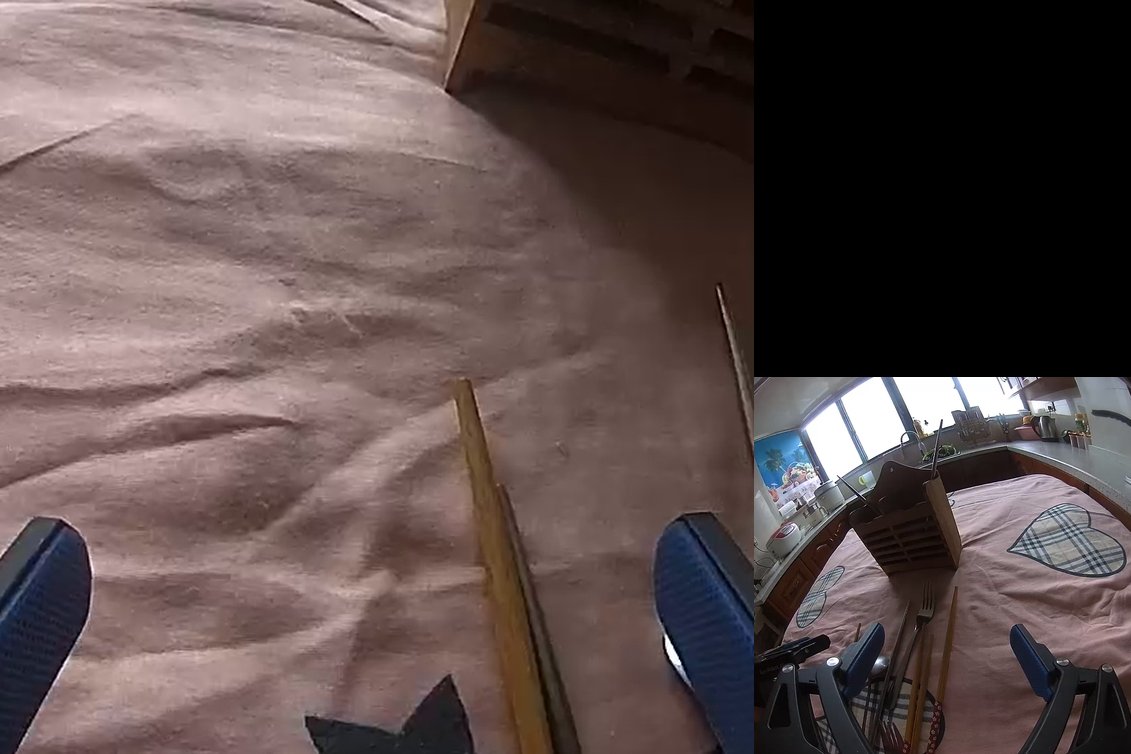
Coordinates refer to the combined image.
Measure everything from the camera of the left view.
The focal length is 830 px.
Question: Which one is closer up, the pink cloth seen at column 138, row 172 or the spot at column 227, row 548?
Answer: spot at column 227, row 548

Question: Which one is closer up, the spot at column 249, row 168 or the spot at column 700, row 85?
Answer: spot at column 249, row 168

Question: Which one is closer up, the spot at column 626, row 330 or the spot at column 439, row 492?
Answer: spot at column 439, row 492

Question: Which one is closer up, the spot at column 411, row 432 or the spot at column 403, row 90?
Answer: spot at column 411, row 432

Question: How far would I have to move to get from the spot at column 403, row 90 to the spot at column 439, row 492 in a straight line in inches? Roughly is fine.
Answer: 5

Question: How far would I have to move to get from the spot at column 227, row 548 to the pink cloth seen at column 138, row 172 in a straight line in inches? Roughly is fine.
Answer: 4

Question: For the log: distance between the spot at column 411, row 432 and the spot at column 700, row 85 in inches? Roughly is fine.
Answer: 6

